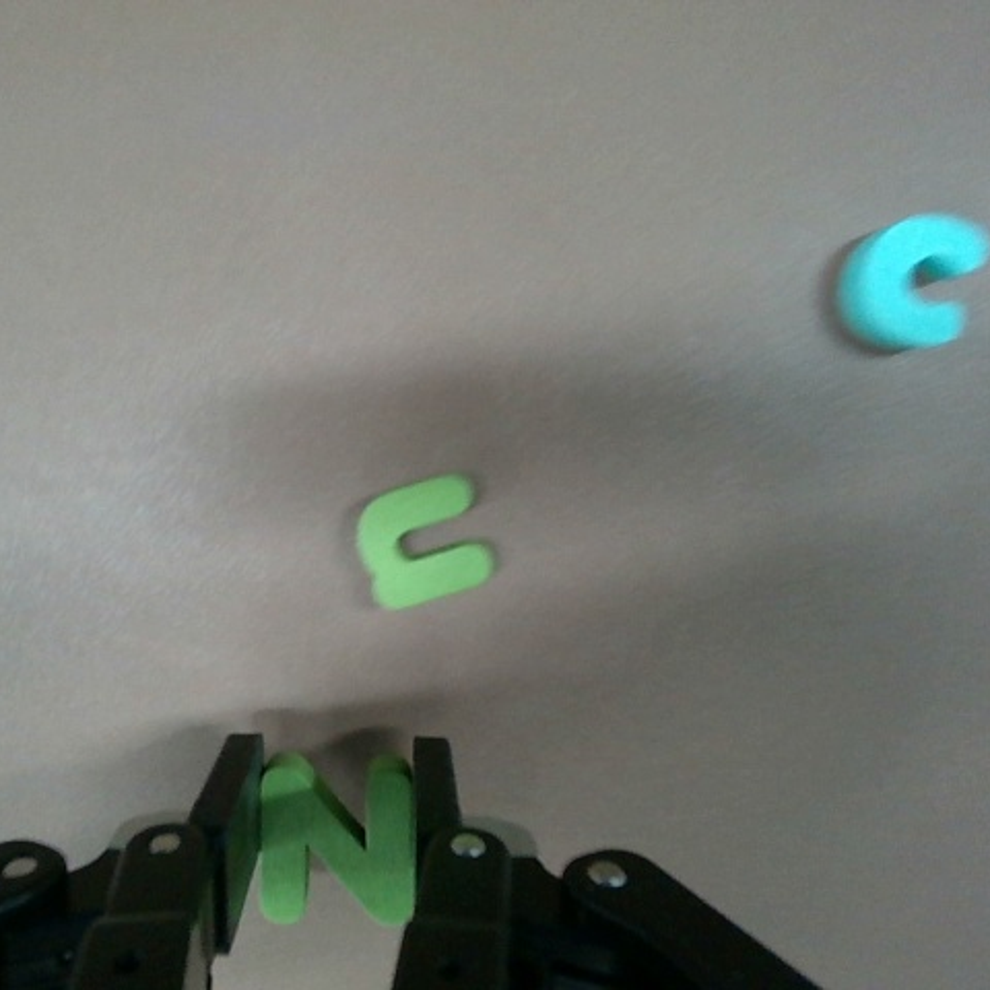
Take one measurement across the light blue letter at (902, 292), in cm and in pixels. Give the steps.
Physical size ≈ 2.6 cm
Edges: (883, 348), (930, 216)
Apparent size = √((930 - 883)² + (348 - 216)²) = 140 px
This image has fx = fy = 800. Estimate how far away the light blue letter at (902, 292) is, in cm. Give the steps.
Distance = focal length × physical size / apparent size = 800 × 2.6 / 140 = 14.9 cm
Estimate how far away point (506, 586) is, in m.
0.17
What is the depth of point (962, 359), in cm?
16.2
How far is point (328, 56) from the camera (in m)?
0.16
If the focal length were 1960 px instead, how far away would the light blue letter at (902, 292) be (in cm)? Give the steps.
Distance = focal length × physical size / apparent size = 1960 × 2.6 / 140 = 36.4 cm
